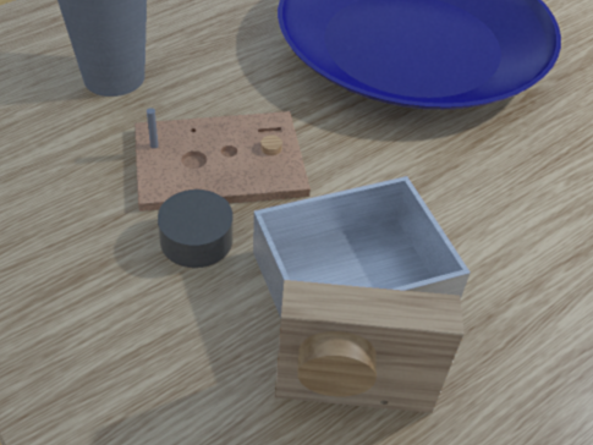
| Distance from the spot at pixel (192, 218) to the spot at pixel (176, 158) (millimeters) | 79 millimeters |
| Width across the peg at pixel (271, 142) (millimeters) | 16 millimeters |
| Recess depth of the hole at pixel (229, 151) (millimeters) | 5 millimeters |
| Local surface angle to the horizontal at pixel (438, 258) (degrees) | 90 deg |
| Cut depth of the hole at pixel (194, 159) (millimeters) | 5 millimeters |
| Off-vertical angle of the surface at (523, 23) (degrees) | 59 deg |
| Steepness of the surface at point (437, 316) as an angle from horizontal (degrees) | 0 deg |
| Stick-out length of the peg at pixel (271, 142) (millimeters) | 7 millimeters |
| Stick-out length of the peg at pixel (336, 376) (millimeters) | 15 millimeters |
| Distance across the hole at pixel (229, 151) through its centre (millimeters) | 13 millimeters |
